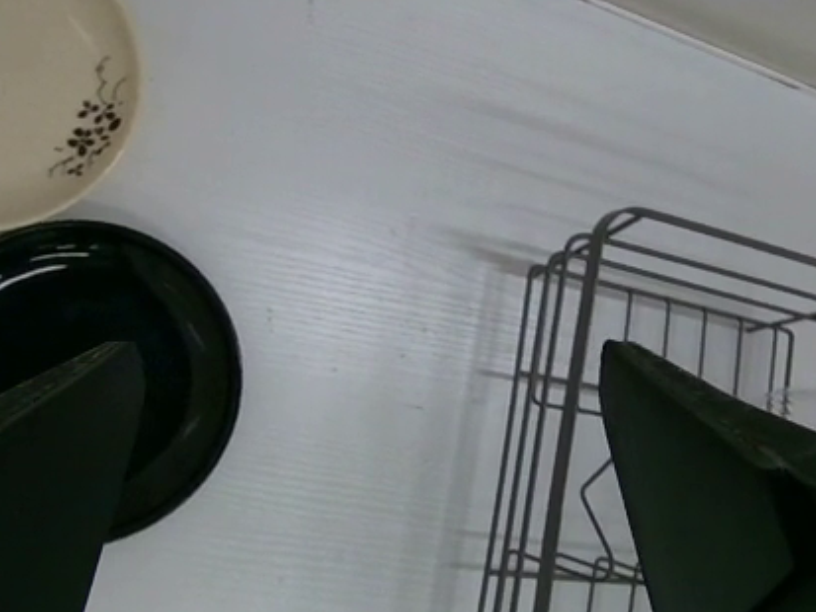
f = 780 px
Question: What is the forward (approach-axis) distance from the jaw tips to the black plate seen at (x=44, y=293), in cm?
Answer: 13.6 cm

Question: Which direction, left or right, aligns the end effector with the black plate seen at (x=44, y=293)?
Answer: left

